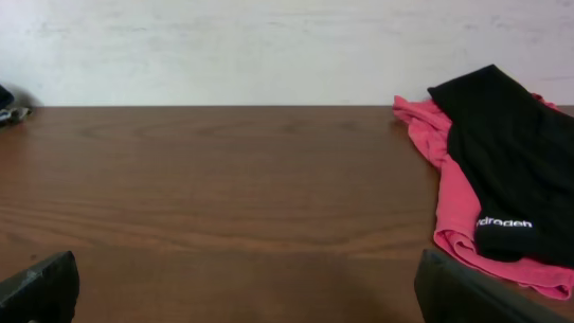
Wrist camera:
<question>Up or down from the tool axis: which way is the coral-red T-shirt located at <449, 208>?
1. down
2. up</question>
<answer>1.</answer>
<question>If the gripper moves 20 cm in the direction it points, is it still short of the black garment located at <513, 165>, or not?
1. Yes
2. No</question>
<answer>1.</answer>
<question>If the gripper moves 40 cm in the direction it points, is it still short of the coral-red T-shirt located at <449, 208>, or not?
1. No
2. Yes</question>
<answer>1.</answer>
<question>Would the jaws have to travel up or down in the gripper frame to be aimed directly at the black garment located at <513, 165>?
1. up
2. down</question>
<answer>2.</answer>
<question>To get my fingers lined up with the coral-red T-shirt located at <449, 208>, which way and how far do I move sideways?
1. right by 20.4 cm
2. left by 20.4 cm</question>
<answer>1.</answer>
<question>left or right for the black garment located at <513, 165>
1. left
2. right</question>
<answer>2.</answer>
